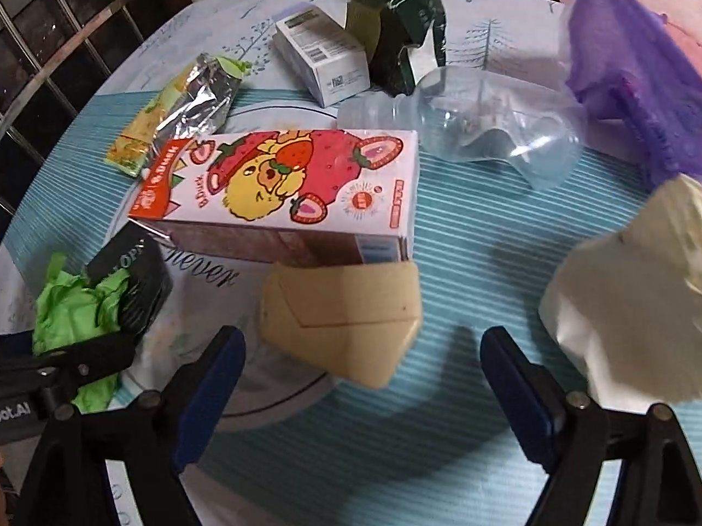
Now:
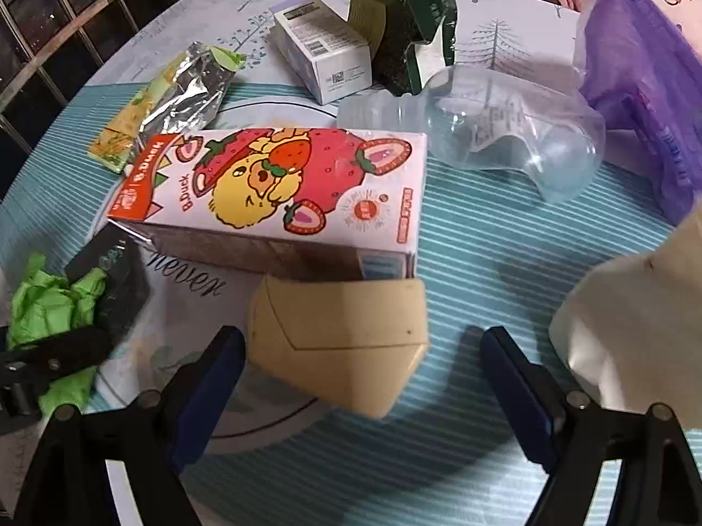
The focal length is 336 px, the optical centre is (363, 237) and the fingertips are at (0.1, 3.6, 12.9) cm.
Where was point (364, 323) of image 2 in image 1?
[363, 302]
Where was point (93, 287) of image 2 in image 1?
[118, 285]
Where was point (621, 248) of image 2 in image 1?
[606, 230]
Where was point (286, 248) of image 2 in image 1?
[293, 237]
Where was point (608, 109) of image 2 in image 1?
[595, 100]
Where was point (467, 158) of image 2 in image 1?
[457, 151]
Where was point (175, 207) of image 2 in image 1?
[192, 204]
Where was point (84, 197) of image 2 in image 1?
[101, 201]
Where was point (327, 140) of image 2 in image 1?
[328, 140]
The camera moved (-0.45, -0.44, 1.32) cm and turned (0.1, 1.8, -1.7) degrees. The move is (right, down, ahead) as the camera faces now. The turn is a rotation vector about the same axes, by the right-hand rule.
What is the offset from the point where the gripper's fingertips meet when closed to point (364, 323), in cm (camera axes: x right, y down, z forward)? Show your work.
In image 1: (363, 302)
Lens distortion: small
Corrected for the turn = (363, 302) rotated by (-0.1, -1.8, 1.7) degrees = (351, 302)
Shift in y = 302 - 323 = -21 px
Pixels from centre = 302 - 237 = 65 px
Depth = (focal length × move down - pixels from centre × move ahead) / shift = (336 × (-0.44) - 65 × 1.32) / (-21) = (-147.84 - 85.8) / (-21) = -233.64 / (-21) = 11.1 cm
Right of the camera = (x - centre x) × depth / focal length = (364 - 363) × 11.1 / 336 = 0.0 cm
Down from the camera = (y - centre y) × depth / focal length = (323 - 237) × 11.1 / 336 = 2.8 cm
From the fingertips = (right, down, depth) - fingertips = (0.0, 2.8, 11.1) - (0.1, 3.6, 12.9) = (-0.1, -0.8, -1.8) cm
Between the fingers? maybe
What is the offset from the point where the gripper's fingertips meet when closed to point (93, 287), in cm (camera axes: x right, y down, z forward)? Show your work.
In image 1: (118, 285)
Lens distortion: too large to triangulate
Depth ≈ 12.9 cm
Right of the camera ≈ -13.7 cm
Down from the camera ≈ 2.5 cm
From the fingertips = (right, down, depth) - fingertips = (-13.7, 2.5, 12.9) - (0.1, 3.6, 12.9) = (-13.8, -1.1, 0.0) cm
Between the fingers? no
